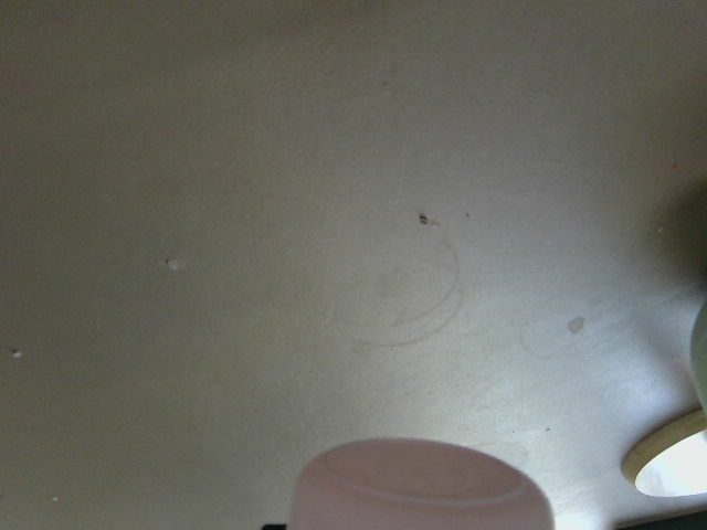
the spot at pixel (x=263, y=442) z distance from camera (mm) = 288
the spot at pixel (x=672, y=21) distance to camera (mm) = 148
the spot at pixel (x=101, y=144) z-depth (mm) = 152
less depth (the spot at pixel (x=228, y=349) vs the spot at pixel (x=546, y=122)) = spot at pixel (x=546, y=122)
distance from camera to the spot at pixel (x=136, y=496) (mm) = 316
